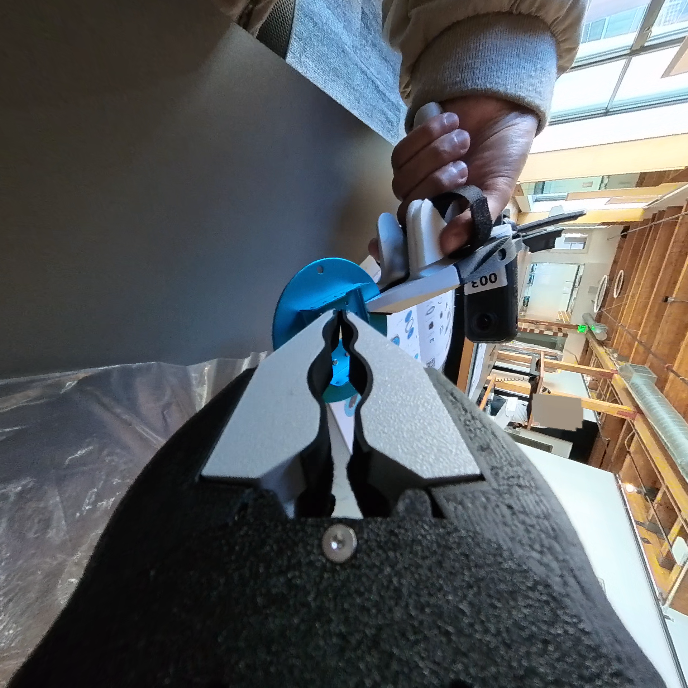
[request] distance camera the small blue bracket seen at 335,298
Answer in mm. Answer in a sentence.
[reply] It's 150 mm away.
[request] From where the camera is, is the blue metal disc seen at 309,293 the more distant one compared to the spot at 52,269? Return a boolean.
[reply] True
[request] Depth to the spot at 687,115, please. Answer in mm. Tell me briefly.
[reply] Roughly 2940 mm.
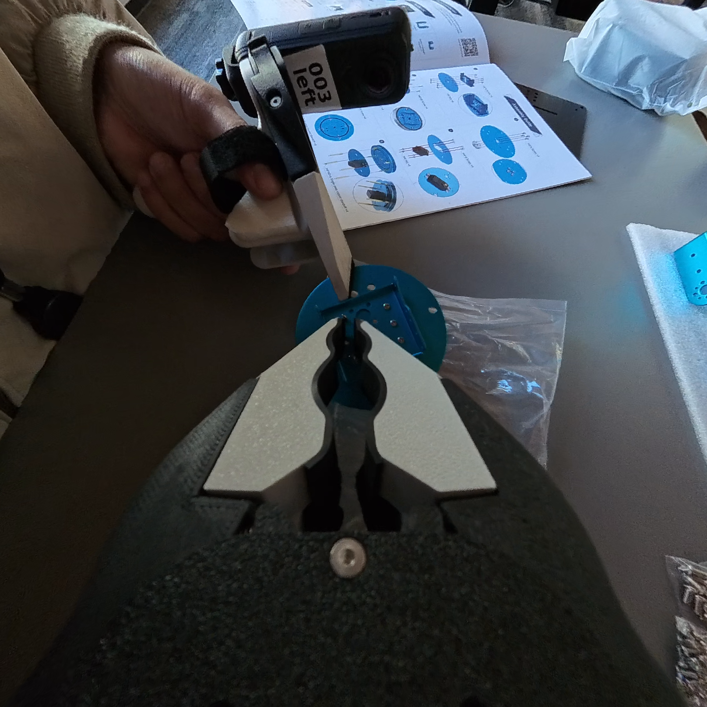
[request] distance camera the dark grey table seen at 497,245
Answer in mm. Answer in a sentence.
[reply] It's 262 mm away.
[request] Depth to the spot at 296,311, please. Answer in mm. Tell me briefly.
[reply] Roughly 218 mm.
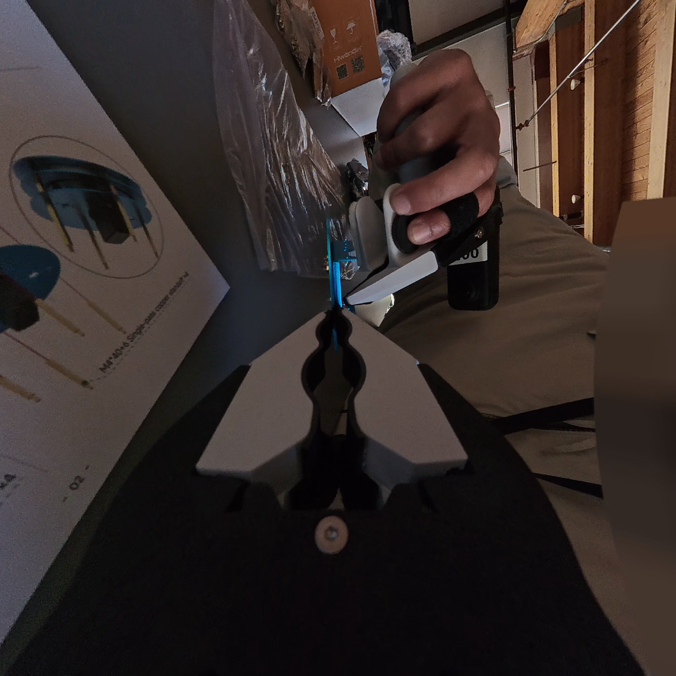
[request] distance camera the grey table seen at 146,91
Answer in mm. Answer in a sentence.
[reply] It's 126 mm away.
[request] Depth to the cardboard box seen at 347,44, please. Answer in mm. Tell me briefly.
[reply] Roughly 402 mm.
